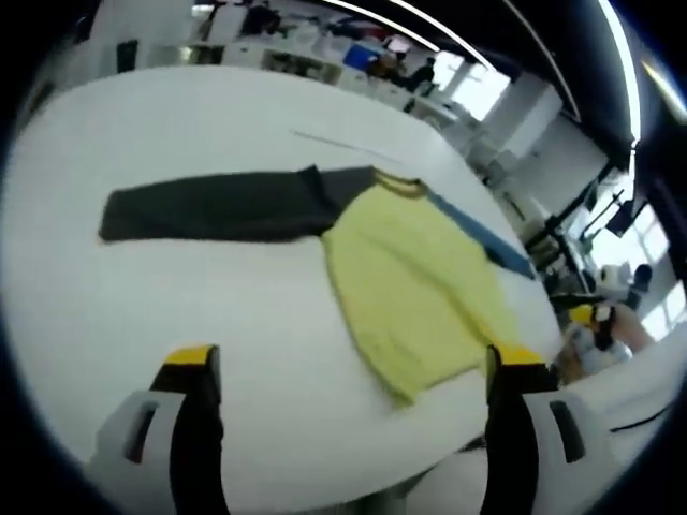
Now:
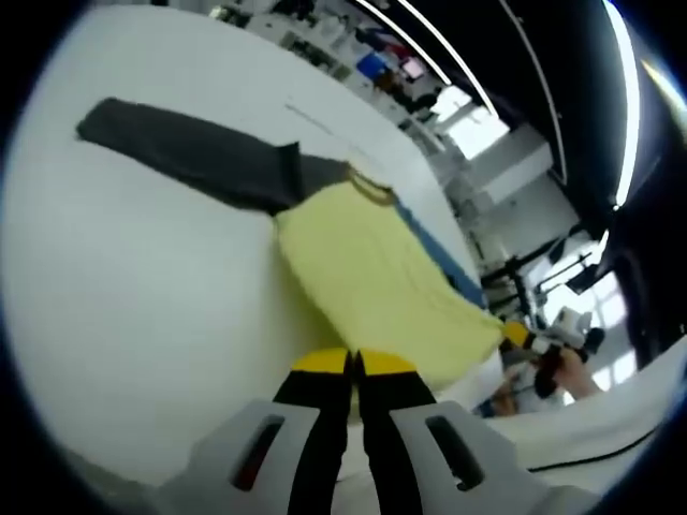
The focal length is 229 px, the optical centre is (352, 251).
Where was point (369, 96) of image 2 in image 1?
[367, 87]
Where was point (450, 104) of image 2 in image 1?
[445, 70]
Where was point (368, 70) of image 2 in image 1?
[357, 61]
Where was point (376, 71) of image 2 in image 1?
[365, 60]
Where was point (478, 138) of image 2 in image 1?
[484, 97]
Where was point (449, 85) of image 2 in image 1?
[438, 51]
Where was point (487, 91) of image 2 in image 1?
[478, 48]
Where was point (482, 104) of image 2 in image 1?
[476, 61]
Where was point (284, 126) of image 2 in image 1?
[297, 151]
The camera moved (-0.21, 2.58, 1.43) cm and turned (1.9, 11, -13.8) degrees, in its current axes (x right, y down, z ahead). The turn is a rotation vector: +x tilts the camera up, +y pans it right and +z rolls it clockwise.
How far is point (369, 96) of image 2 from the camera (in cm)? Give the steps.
Same point in image 1: (367, 87)
Lens distortion: too large to triangulate
Estimated depth ≈ 193.1 cm
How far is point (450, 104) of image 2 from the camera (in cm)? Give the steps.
Same point in image 1: (445, 70)
Lens distortion: too large to triangulate
Estimated depth ≈ 473.4 cm
